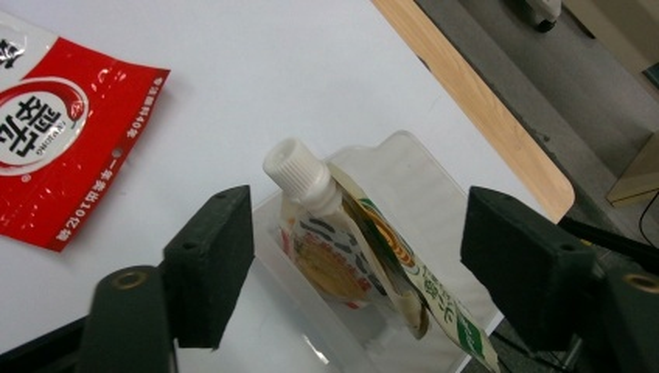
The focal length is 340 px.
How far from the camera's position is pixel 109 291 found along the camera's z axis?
61 millimetres

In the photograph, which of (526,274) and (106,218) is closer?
(526,274)

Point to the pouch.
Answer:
(358, 257)

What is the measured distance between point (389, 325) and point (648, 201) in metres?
1.561

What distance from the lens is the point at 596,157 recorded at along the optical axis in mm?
1358

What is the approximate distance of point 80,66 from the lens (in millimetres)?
274

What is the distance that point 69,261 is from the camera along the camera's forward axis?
22.6cm

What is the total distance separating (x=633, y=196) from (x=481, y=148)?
1.248m

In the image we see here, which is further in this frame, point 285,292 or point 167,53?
point 167,53

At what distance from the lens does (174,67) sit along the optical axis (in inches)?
11.80

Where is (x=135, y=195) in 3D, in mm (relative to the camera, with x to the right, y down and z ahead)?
(-146, 7, 253)

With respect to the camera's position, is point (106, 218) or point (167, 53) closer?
point (106, 218)

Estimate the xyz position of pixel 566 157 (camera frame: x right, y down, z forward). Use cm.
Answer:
(92.8, -11.1, 131.0)

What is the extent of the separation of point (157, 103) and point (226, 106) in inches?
2.19

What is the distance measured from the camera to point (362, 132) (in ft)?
1.094

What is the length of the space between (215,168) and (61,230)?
0.110m

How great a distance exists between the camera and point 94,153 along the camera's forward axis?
0.818 feet

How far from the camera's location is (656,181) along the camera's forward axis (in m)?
1.171
